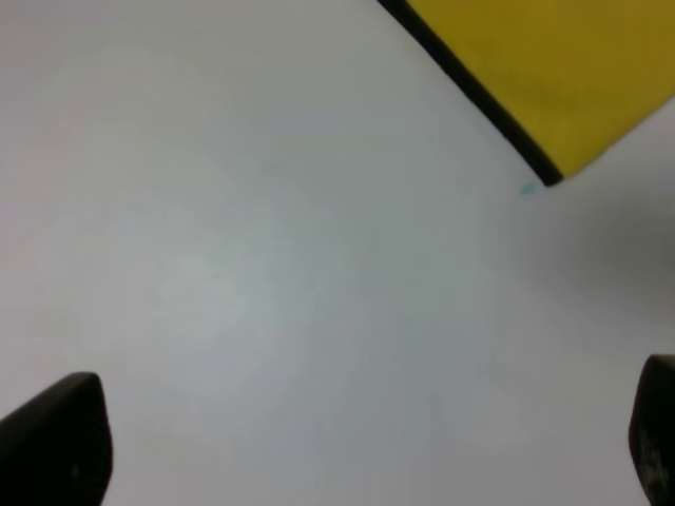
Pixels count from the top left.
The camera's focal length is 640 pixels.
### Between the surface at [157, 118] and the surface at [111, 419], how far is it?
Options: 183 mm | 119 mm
183 mm

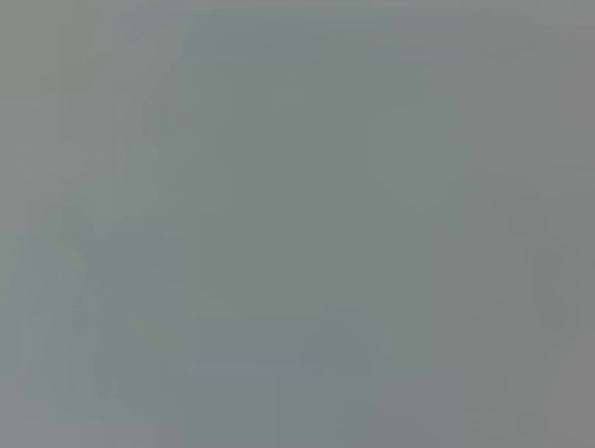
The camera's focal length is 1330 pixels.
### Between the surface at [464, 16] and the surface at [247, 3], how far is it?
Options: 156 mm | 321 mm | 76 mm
76 mm

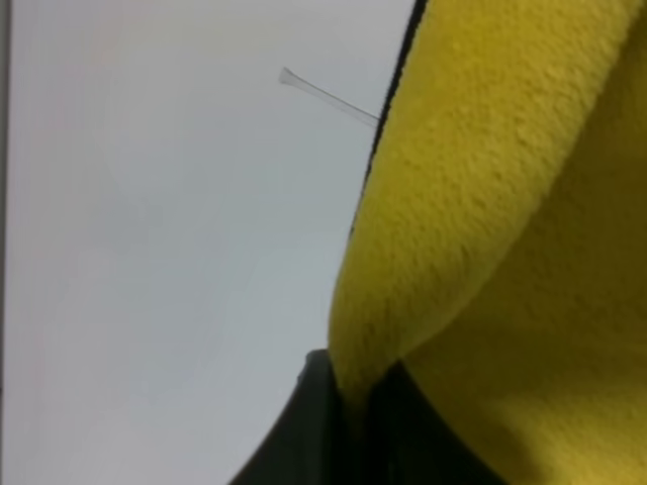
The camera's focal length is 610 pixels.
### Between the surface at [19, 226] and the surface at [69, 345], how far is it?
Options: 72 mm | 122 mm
72 mm

